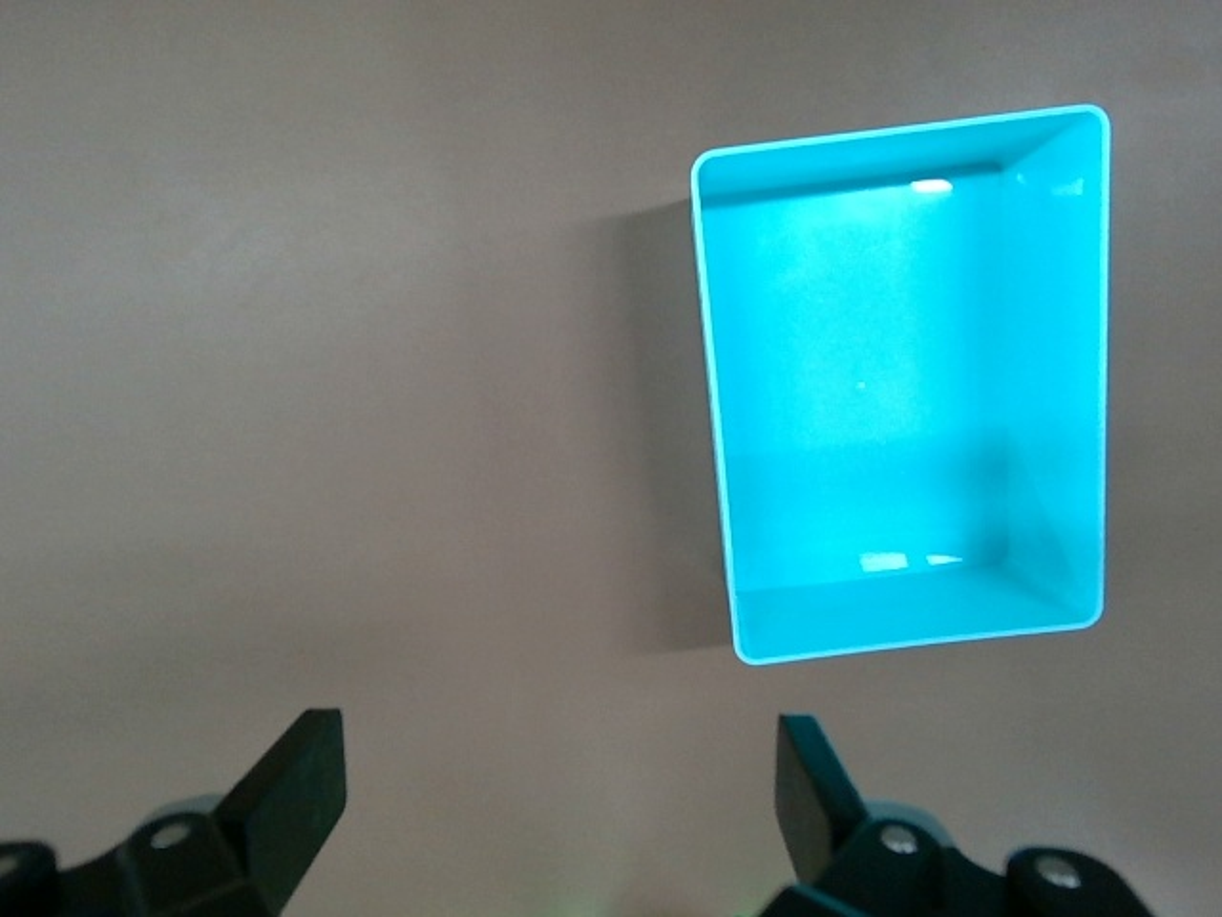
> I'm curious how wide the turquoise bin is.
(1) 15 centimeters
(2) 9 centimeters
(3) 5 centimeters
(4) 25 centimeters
(4) 25 centimeters
